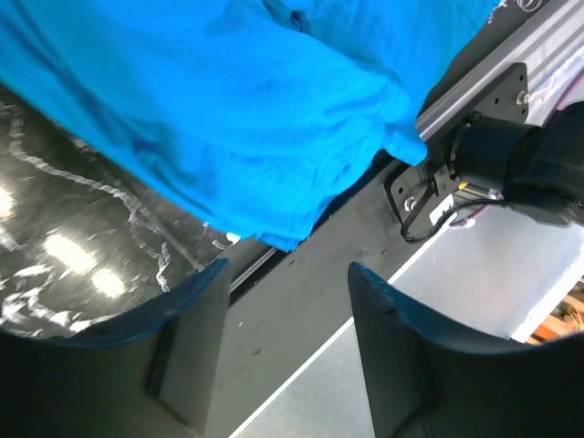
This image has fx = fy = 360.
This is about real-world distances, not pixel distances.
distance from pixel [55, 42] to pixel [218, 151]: 9.0 cm.
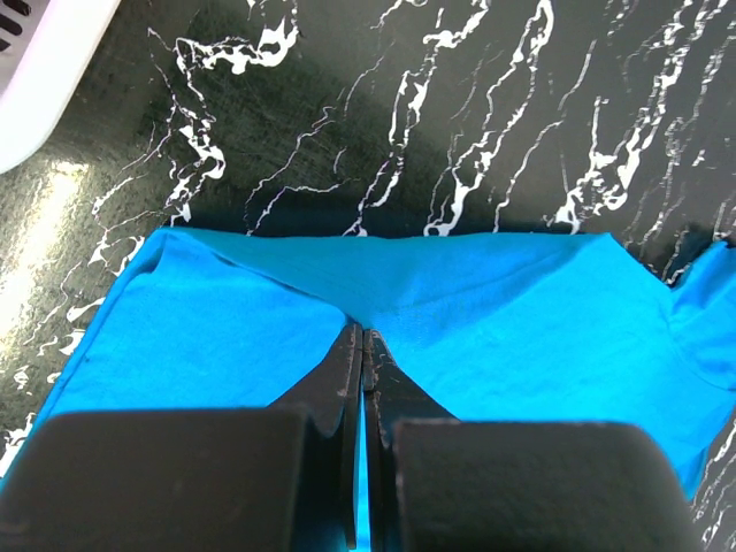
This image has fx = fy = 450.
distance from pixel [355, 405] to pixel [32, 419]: 25.0 cm.
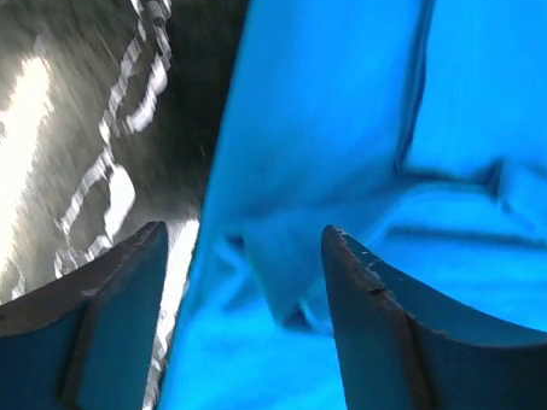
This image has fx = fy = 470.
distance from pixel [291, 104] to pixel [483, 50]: 7.3 cm.
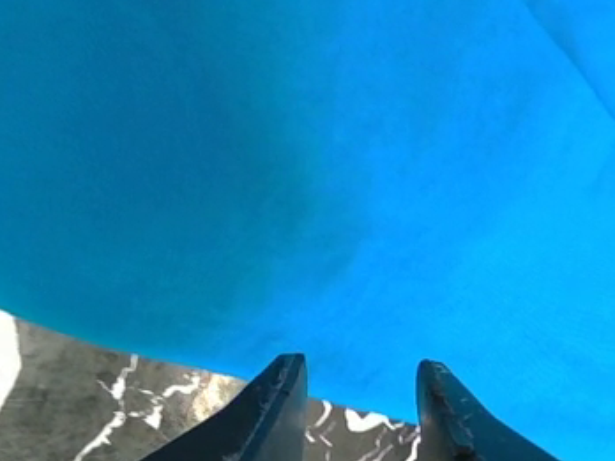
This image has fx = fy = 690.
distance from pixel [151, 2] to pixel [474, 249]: 10.7 cm.
